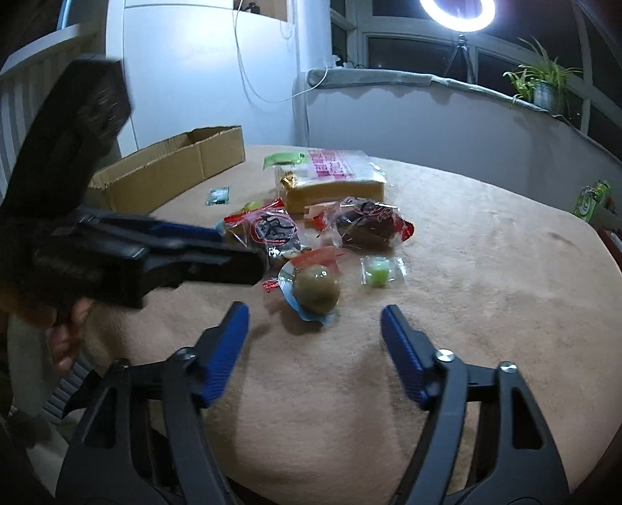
<question>Is distance camera to the spot at pixel <454, 187> smaller than 60 centimetres?</question>
<answer>yes</answer>
<question>How far from the camera would you say the spot at pixel <142, 159> is?</question>
<answer>roughly 34.7 centimetres</answer>
<question>Compute the depth of the spot at pixel <451, 308> in camera coordinates.</question>
<answer>roughly 13.2 centimetres</answer>
<question>How far back from the lens is the spot at pixel <309, 318>?</question>
<answer>roughly 12.7 centimetres</answer>
<question>Which sits in front relative to the camera, the spot at pixel <375, 159> or the spot at pixel <336, 345>?</question>
<answer>the spot at pixel <336, 345></answer>
<question>The spot at pixel <309, 318> to the spot at pixel <336, 345>, how far?</question>
<answer>roughly 2.1 centimetres</answer>
<question>How far into the scene is the spot at pixel <462, 228>, counting from the camera?</question>
<answer>roughly 20.8 centimetres</answer>
